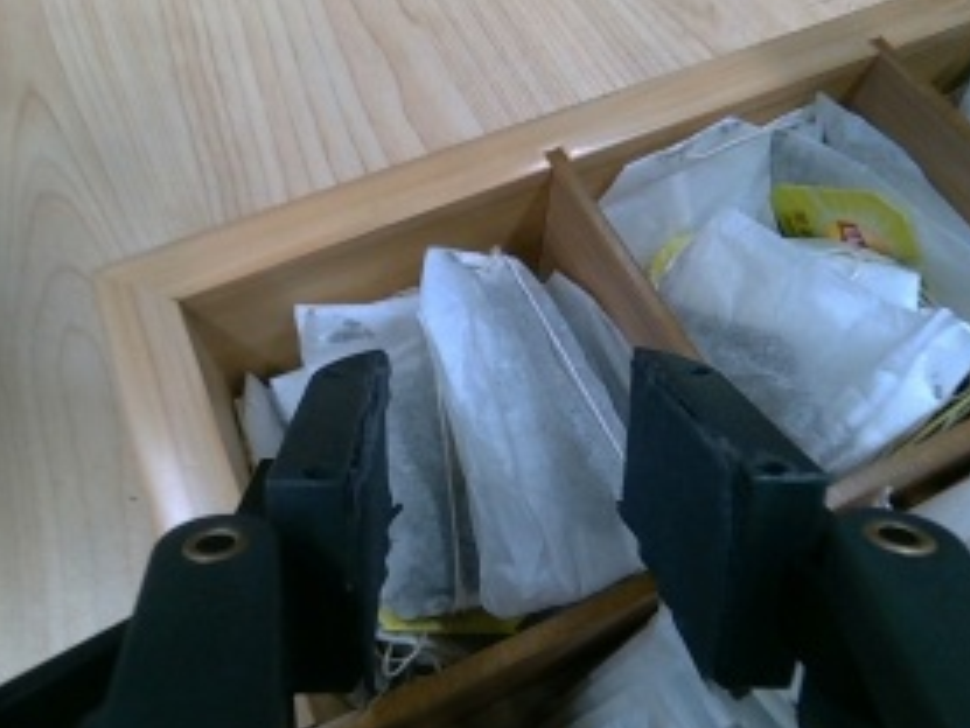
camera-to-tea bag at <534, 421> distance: 11.5 cm
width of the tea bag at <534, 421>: 2.6 cm
